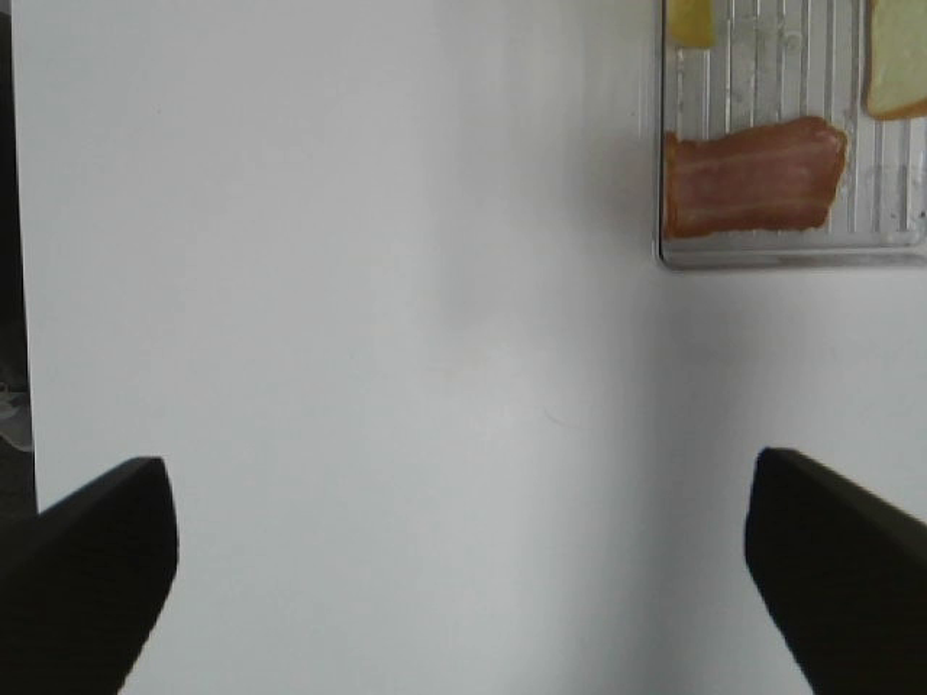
**Is the bacon strip @ (768, 177) less than 14 centimeters from where the fingers end?**
No.

**left or right of the gripper, the bread slice @ (895, 94)?**
Right.

**The bread slice @ (895, 94) — how far ahead of the fingertips along the approach axis?**
21 centimeters.

**you need to point at the bread slice @ (895, 94) - up or down in your camera picture?**
Up.

